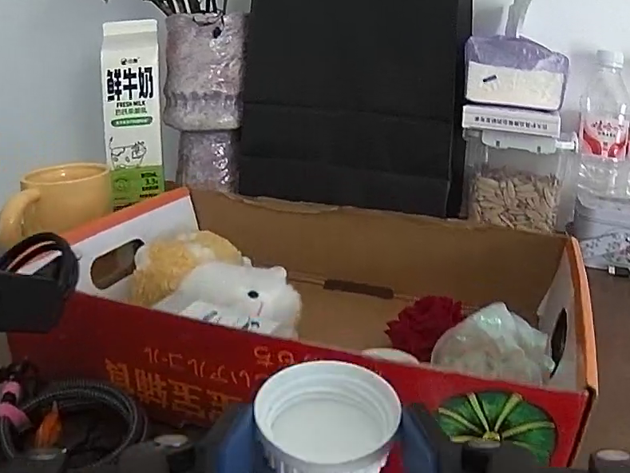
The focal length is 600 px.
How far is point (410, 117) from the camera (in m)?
0.617
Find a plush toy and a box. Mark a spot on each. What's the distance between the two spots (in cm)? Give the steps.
Plush toy: at (248, 296), depth ≈ 36.5 cm
Box: at (355, 264), depth ≈ 48.1 cm
Gap across the image ≈ 7.5 cm
Depth gap = 48.1 - 36.5 = 11.6 cm
Distance = √(gap across the image² + depth gap²) = √(7.5² + 11.6²) = 13.8 cm
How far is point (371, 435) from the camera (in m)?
0.138
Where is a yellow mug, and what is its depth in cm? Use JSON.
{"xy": [57, 199], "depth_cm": 51.6}
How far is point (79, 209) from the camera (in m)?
0.530
